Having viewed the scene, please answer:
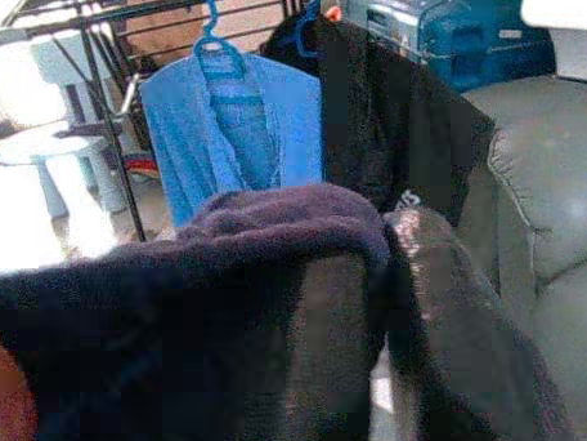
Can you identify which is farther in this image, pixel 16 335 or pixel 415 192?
pixel 415 192

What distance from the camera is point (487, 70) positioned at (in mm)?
978

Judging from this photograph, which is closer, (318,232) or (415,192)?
(318,232)

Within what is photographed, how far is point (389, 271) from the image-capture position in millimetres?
77

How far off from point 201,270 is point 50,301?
21mm

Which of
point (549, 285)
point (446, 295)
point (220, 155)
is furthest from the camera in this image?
point (220, 155)

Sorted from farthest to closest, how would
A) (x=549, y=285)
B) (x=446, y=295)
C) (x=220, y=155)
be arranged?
(x=220, y=155), (x=549, y=285), (x=446, y=295)

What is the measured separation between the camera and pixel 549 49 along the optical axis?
0.977m

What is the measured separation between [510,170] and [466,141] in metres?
0.107

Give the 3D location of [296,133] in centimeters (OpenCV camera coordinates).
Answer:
(0.5, -12.8, 76.9)

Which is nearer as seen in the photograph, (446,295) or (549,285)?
(446,295)

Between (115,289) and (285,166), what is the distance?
727 millimetres

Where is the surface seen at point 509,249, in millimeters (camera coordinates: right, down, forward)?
(337, 46, 798)

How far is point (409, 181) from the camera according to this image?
0.769 metres

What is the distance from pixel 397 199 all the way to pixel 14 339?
75.1 centimetres

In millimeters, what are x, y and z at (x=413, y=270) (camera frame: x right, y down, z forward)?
(16, 7, 70)

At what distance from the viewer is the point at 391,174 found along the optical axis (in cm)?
78.7

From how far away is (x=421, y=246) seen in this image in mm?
74

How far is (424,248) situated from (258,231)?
24 millimetres

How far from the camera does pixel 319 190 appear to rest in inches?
3.69

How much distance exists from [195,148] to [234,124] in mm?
93

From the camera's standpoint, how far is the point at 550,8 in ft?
2.676

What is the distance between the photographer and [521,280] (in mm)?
770
